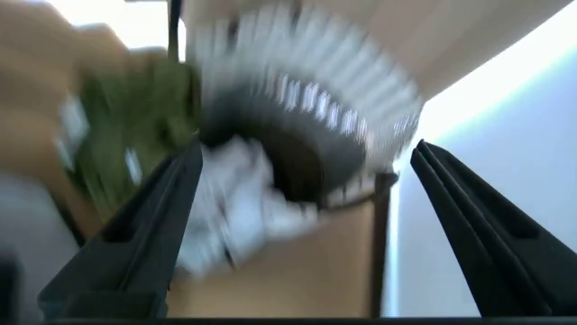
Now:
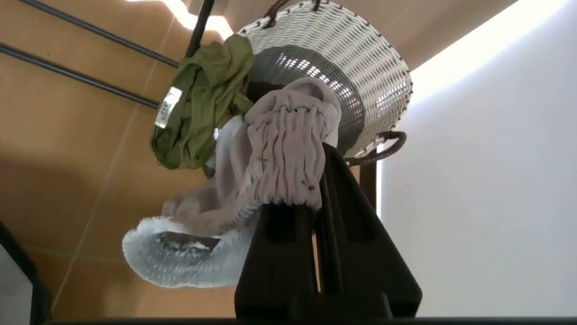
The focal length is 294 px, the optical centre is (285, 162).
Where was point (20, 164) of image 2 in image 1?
out of view
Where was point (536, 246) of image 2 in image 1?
out of view
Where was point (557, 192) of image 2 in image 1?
out of view
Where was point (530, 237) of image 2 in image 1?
out of view
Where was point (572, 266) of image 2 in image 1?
out of view
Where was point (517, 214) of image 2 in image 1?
out of view
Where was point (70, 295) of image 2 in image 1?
out of view
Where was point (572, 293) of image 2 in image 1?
out of view
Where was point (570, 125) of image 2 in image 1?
out of view
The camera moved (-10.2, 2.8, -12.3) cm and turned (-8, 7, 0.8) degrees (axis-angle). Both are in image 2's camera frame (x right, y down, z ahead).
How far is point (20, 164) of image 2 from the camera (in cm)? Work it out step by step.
Same point in image 1: out of view, so can't triangulate
Estimated depth ≈ 61.8 cm
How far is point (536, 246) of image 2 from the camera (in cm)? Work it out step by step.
Same point in image 1: out of view, so can't triangulate
Estimated depth ≈ 59.8 cm
